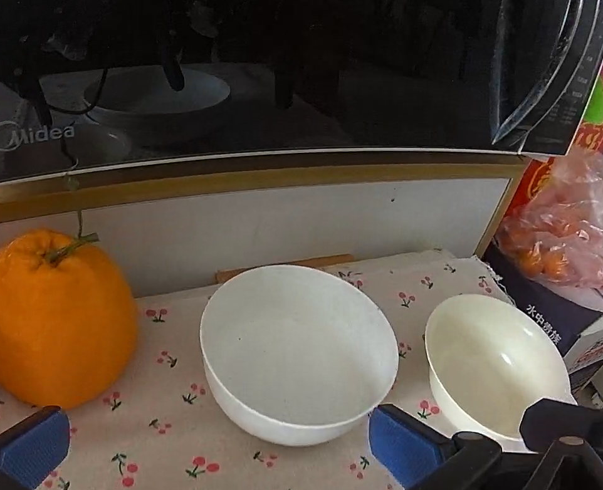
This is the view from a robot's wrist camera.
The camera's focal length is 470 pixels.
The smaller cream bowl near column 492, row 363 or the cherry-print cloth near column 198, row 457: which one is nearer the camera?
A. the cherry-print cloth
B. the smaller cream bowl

A

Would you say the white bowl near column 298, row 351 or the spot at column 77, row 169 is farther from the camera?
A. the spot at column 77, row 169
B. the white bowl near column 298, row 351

B

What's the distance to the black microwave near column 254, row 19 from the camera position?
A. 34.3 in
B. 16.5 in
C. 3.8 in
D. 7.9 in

D

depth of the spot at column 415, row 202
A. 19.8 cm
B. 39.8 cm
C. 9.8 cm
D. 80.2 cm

B

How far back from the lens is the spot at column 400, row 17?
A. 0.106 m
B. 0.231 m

B

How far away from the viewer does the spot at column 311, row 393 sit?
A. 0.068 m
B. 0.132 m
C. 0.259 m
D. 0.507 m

C

